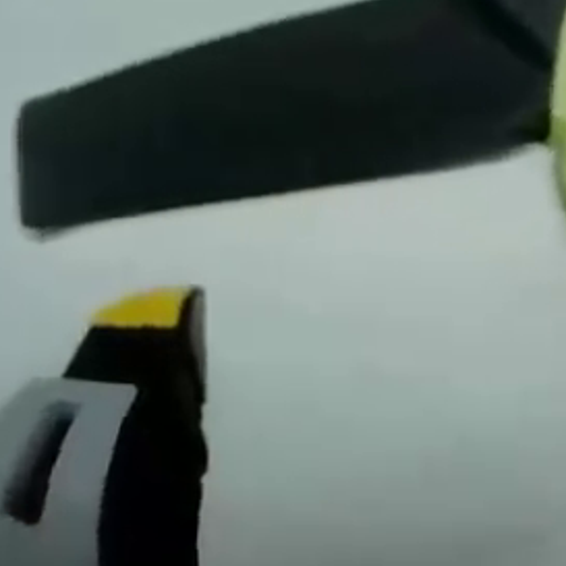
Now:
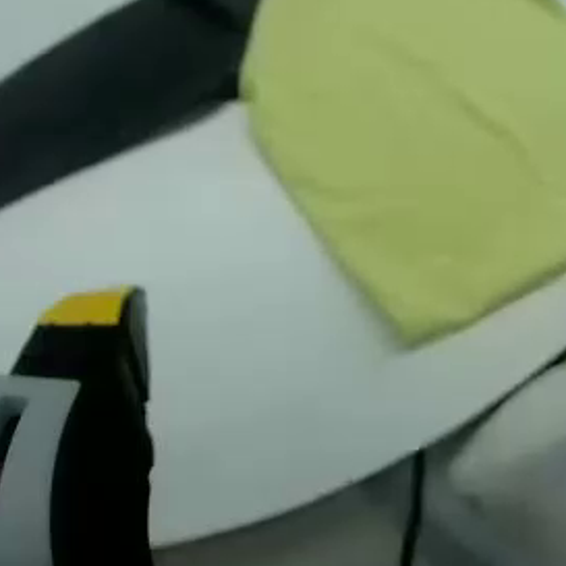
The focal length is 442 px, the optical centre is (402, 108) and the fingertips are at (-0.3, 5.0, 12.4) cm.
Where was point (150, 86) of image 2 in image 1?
[439, 98]
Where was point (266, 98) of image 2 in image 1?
out of view
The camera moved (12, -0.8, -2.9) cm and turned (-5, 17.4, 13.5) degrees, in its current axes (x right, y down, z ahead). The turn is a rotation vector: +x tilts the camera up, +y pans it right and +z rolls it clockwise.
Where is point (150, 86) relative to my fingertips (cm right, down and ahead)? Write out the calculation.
Match in image 1: (439, 98)
Lens distortion: too large to triangulate
Depth ≈ 27.6 cm
Right of the camera ≈ -17.9 cm
Down from the camera ≈ -1.6 cm
From the fingertips = (right, down, depth) − fingertips = (-17.9, -1.6, 27.6) − (-0.3, 5.0, 12.4) = (-17.6, -6.6, 15.2) cm
Would the fingertips close on that exact spot? no
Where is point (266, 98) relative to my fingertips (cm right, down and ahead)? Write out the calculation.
Match in image 1: out of view, so can't triangulate
Depth ≈ 29.7 cm
Right of the camera ≈ -9.5 cm
Down from the camera ≈ -0.7 cm
From the fingertips = (right, down, depth) − fingertips = (-9.5, -0.7, 29.7) − (-0.3, 5.0, 12.4) = (-9.2, -5.7, 17.3) cm
Would the fingertips close on that exact spot? no
